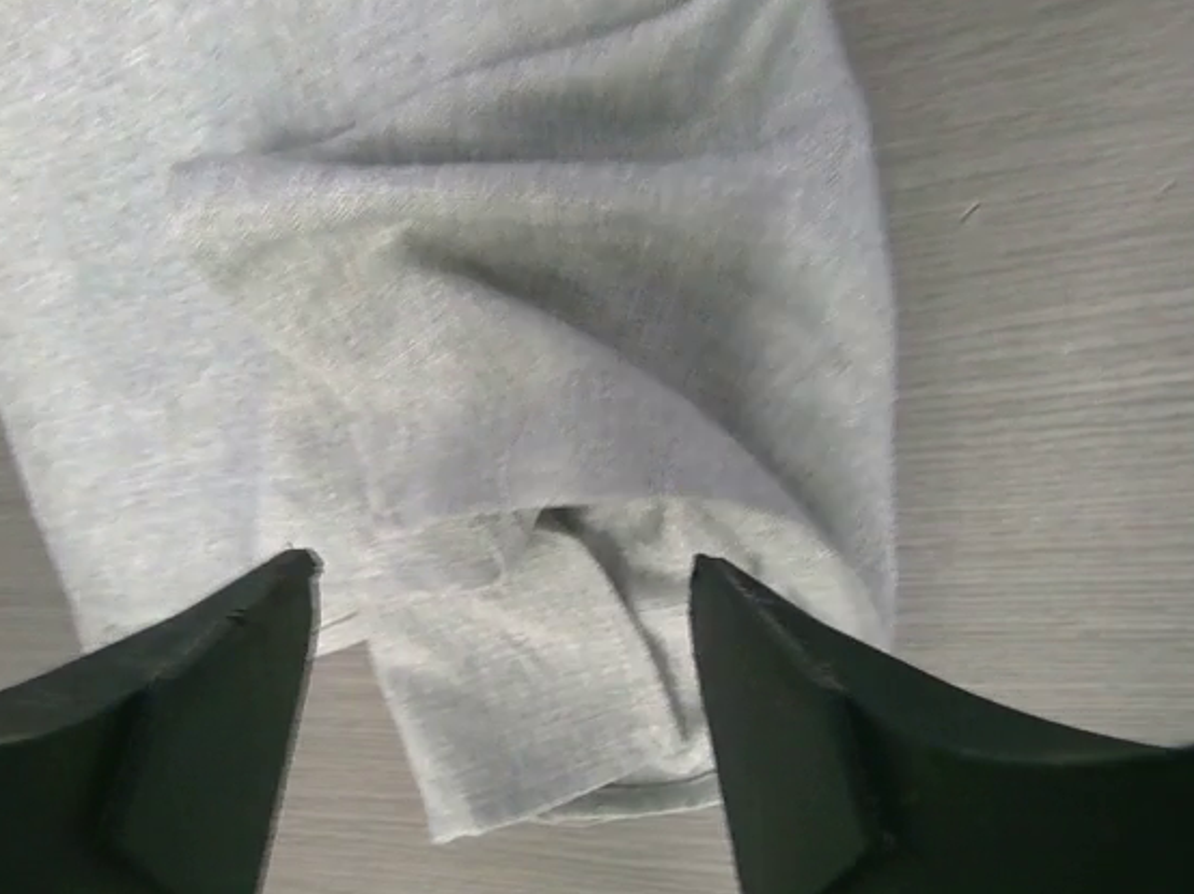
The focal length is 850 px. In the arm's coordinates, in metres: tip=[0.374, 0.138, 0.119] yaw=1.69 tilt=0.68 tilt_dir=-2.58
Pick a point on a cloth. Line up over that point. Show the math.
Cloth: pixel (460, 276)
Where the gripper would land: (585, 481)
Offset right in the image: about -0.037 m
Offset up in the image: about 0.048 m
Image right, in the arm's axes = (cos(yaw), sin(yaw)) = (cos(1.69), sin(1.69)) = (-0.119, 0.993)
Image up, in the arm's axes = (-sin(yaw), cos(yaw)) = (-0.993, -0.119)
Move = offset right * image right + offset up * image up = -0.037 * (-0.119, 0.993) + 0.048 * (-0.993, -0.119) = (-0.043, -0.042) m
New position = tip + move = (0.374, 0.138) + (-0.043, -0.042) = (0.331, 0.096) m
Distance to move = sqrt((-0.043)^2 + (-0.042)^2) = 0.060 m
Lined up already (within 0.02 m)? 0.060 >= 0.02, so no
